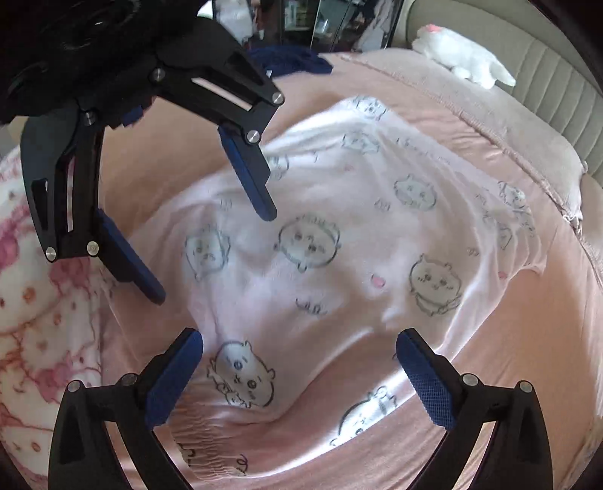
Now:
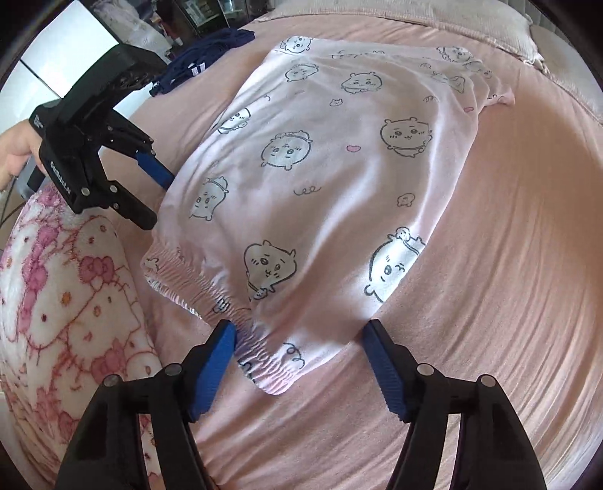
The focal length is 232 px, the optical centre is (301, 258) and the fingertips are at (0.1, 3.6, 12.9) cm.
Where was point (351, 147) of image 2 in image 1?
[376, 278]
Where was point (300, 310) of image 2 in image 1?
[264, 433]
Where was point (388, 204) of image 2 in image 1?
[384, 356]
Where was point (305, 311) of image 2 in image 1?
[269, 437]
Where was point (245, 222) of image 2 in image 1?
[235, 308]
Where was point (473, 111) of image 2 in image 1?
[506, 278]
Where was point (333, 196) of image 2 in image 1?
[337, 330]
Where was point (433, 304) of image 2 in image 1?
[381, 459]
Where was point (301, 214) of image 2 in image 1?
[295, 334]
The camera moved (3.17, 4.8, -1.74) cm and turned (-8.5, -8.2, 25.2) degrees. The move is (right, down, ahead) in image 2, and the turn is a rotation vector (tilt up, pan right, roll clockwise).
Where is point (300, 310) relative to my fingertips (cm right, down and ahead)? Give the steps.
In image 1: (264, 433)
Lens distortion: too large to triangulate
Depth ≈ 12.0 cm
Right of the camera = (x − centre x) × depth ÷ focal length = (300 − 301) × 12.0 ÷ 232 = -0.1 cm
Down from the camera = (y − centre y) × depth ÷ focal length = (310 − 258) × 12.0 ÷ 232 = 2.7 cm
Offset = (right, down, depth) − fingertips = (-0.1, 2.7, 12.0) − (0.1, 3.6, 12.9) = (-0.2, -0.9, -0.9) cm
Between the fingers? maybe
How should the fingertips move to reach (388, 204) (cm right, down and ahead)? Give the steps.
In image 1: (384, 356)
Lens distortion: too large to triangulate
Depth ≈ 12.5 cm
Right of the camera ≈ 5.0 cm
Down from the camera ≈ -3.1 cm
Offset = (right, down, depth) − fingertips = (5.0, -3.1, 12.5) − (0.1, 3.6, 12.9) = (4.9, -6.7, -0.4) cm
Between the fingers? no
